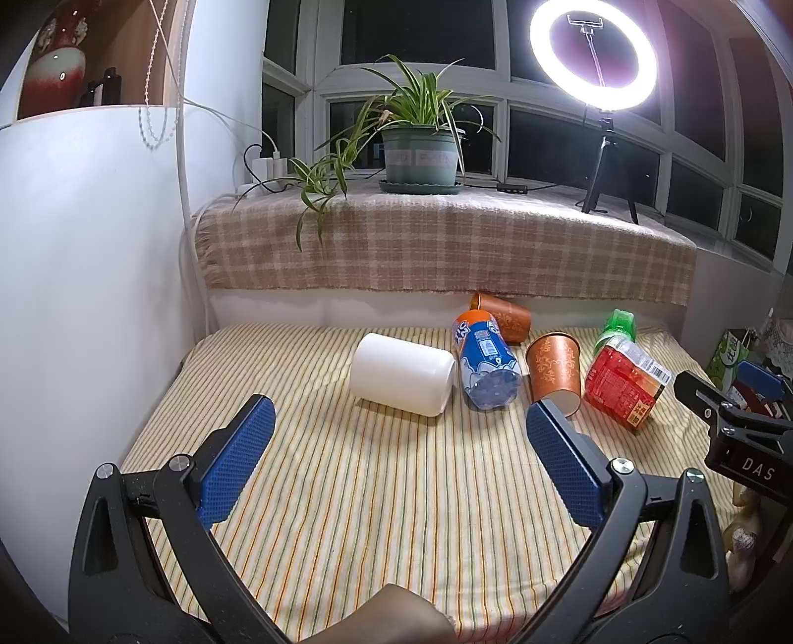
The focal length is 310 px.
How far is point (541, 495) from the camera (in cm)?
21.8
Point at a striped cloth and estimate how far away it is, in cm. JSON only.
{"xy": [359, 497], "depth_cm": 22.7}
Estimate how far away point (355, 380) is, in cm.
30.2
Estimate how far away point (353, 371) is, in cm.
30.1
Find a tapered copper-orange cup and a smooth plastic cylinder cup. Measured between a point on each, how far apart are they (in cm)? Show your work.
Tapered copper-orange cup: pixel (554, 354), depth: about 31.1 cm
Smooth plastic cylinder cup: pixel (392, 372), depth: about 29.2 cm
Offset across the image: about 18.3 cm
Depth offset = 31.1 - 29.2 = 1.9 cm
Straight-line distance = sqrt(offset across the image^2 + depth offset^2) = sqrt(18.3^2 + 1.9^2) = 18.4 cm
